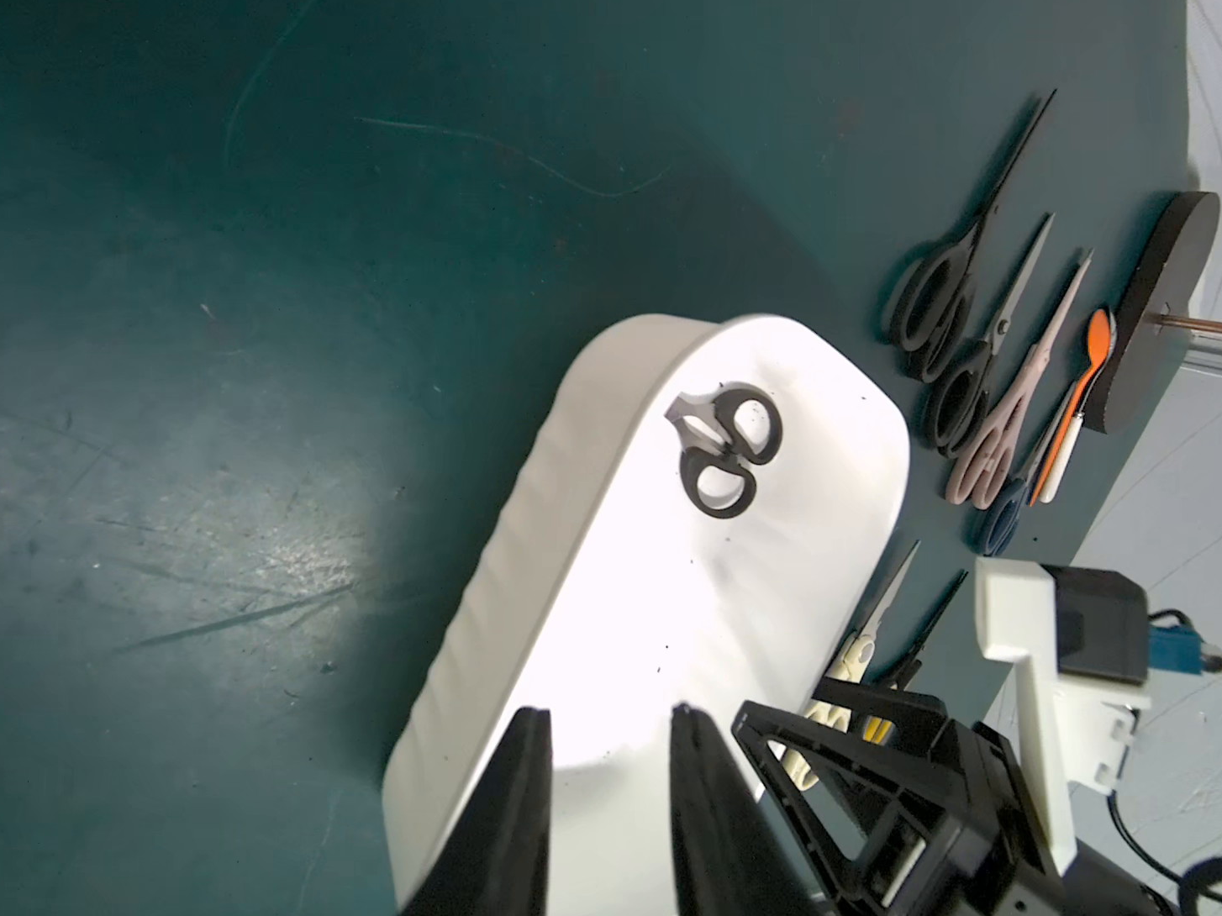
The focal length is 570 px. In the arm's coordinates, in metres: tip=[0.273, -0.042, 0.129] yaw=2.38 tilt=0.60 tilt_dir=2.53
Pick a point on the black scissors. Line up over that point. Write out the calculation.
Black scissors: pixel (922, 318)
Going straight down, the gripper lands at: (413, 470)
Offset right in the image ≈ 0.283 m
Offset up in the image ≈ 0.013 m
Image right, in the arm's axes = (cos(yaw), sin(yaw)) = (cos(2.38), sin(2.38)) = (-0.724, 0.690)
Image up, in the arm's axes = (-sin(yaw), cos(yaw)) = (-0.690, -0.724)
Move = offset right * image right + offset up * image up = 0.283 * (-0.724, 0.690) + 0.013 * (-0.690, -0.724) = (-0.214, 0.186) m
Goal = tip + move = (0.273, -0.042) + (-0.214, 0.186) = (0.059, 0.144) m
Length of the move = sqrt((-0.214)^2 + 0.186^2) = 0.284 m
Already lined up (within 0.02 m)? 0.284 >= 0.02, so no
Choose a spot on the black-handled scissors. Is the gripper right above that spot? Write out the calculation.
Black-handled scissors: pixel (732, 430)
Going straight down, the gripper lands at: (413, 470)
Offset right in the image ≈ 0.124 m
Offset up in the image ≈ -0.009 m (as if seen from straight overhead; perspective puts the point's pixel above the landing spot)
Image right, in the arm's axes = (cos(yaw), sin(yaw)) = (cos(2.38), sin(2.38)) = (-0.724, 0.690)
Image up, in the arm's axes = (-sin(yaw), cos(yaw)) = (-0.690, -0.724)
Move = offset right * image right + offset up * image up = 0.124 * (-0.724, 0.690) + (-0.009) * (-0.690, -0.724) = (-0.084, 0.092) m
Goal = tip + move = (0.273, -0.042) + (-0.084, 0.092) = (0.189, 0.050) m
Length of the move = sqrt((-0.084)^2 + 0.092^2) = 0.125 m
Lined up (within 0.02 m)? 0.125 >= 0.02, so no
